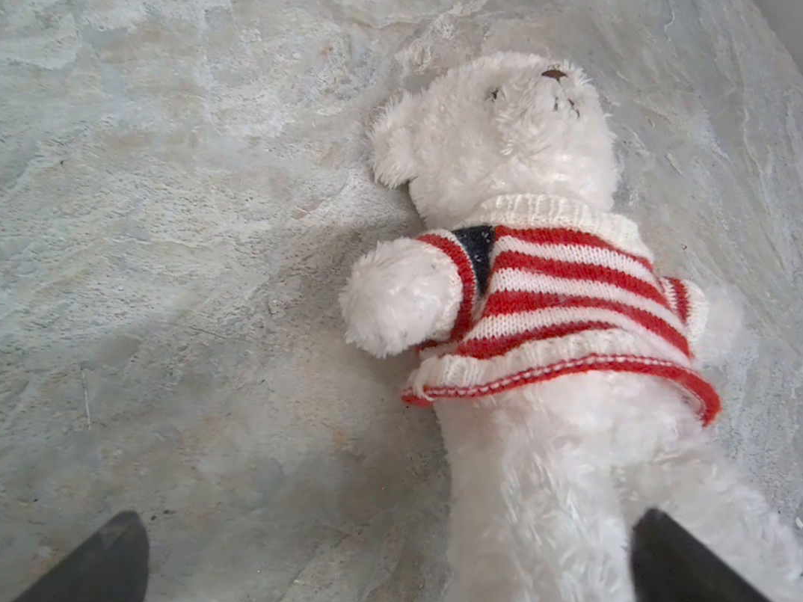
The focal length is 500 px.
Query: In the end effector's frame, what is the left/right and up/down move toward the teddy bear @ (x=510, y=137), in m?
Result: Shift 0.065m to the right and 0.022m up.
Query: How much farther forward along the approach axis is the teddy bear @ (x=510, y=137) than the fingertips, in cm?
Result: About 18.5cm, forward only.
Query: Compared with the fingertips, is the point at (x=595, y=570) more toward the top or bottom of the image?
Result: The point at (x=595, y=570) is closer to the bottom edge than the fingertips.
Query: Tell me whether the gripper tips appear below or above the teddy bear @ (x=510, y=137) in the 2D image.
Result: In the 2D image, the gripper tips are below the teddy bear @ (x=510, y=137).
